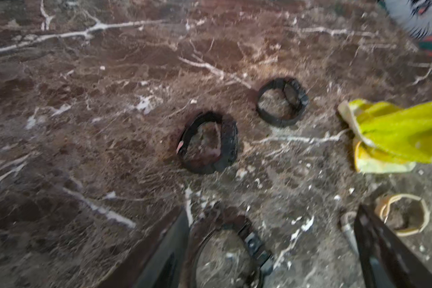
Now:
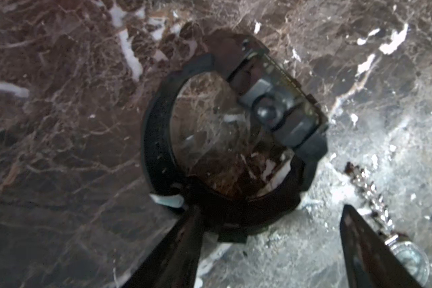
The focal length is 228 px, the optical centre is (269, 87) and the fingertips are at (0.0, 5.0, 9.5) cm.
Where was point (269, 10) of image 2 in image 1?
[254, 201]
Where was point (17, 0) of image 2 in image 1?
[146, 178]
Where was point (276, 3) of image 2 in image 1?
[257, 198]
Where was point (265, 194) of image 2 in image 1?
out of view
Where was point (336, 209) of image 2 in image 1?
out of view
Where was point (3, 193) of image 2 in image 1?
[99, 285]
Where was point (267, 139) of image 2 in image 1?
[246, 270]
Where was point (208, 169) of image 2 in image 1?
[213, 285]
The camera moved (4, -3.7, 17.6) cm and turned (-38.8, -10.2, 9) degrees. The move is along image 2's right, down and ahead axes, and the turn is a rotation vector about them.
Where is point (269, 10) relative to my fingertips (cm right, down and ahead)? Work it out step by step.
In image 1: (254, 201)
Lens distortion: small
With the camera's turn undone = (254, 201) rotated by (38.8, 10.2, -9) degrees = (300, 36)
Shift in x = 300 − 269 = 31 px
Pixels from centre = 300 − 269 = 31 px
Depth = (focal length × move right − pixels from centre × move ahead) / shift = (228 × 4 − 31 × 17.6) / 31 = (912 − 545.6) / 31 = 366.4 / 31 = 11.8 cm
Right of the camera ≈ 0.0 cm
Down from the camera ≈ -3.7 cm
Offset = (right, down, depth) − fingertips = (0.0, -3.7, 11.8) − (0.0, 5.0, 9.5) = (0.0, -8.7, 2.3) cm
Between the fingers? no
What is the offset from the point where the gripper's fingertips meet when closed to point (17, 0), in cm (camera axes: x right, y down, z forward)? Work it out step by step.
In image 1: (146, 178)
Lens distortion: small
With the camera's turn undone = (146, 178) rotated by (38.8, 10.2, -9) degrees = (202, 30)
Shift in x = 202 − 17 = 185 px
Pixels from centre = 202 − 269 = -67 px
Depth = (focal length × move right − pixels from centre × move ahead) / shift = (228 × 4 − (-67) × 17.6) / 185 = (912 − (-1179.2)) / 185 = 2091.2 / 185 = 11.3 cm
Right of the camera ≈ -12.6 cm
Down from the camera ≈ -4.1 cm
Offset = (right, down, depth) − fingertips = (-12.6, -4.1, 11.3) − (0.0, 5.0, 9.5) = (-12.6, -9.1, 1.8) cm
Between the fingers? no
